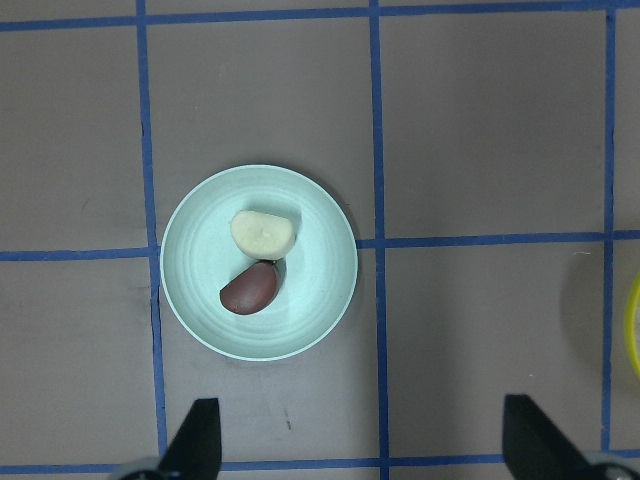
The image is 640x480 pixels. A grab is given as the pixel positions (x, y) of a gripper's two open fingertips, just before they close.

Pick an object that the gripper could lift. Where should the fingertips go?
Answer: [[258, 265], [269, 203]]

